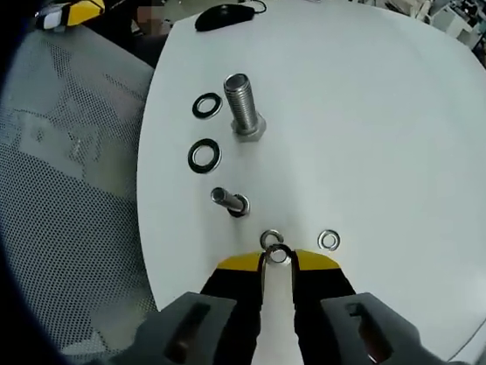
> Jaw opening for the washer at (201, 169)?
3.5 cm
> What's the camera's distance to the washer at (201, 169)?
16.8 cm
